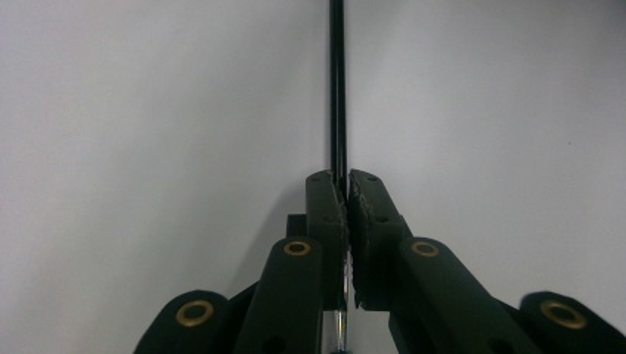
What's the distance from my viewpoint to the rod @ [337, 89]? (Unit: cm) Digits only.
12.3

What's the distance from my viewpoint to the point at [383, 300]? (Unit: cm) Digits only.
7.5

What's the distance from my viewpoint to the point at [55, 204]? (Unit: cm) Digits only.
11.1

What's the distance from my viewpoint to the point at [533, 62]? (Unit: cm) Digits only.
12.9

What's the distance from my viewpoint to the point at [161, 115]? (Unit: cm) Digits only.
11.9

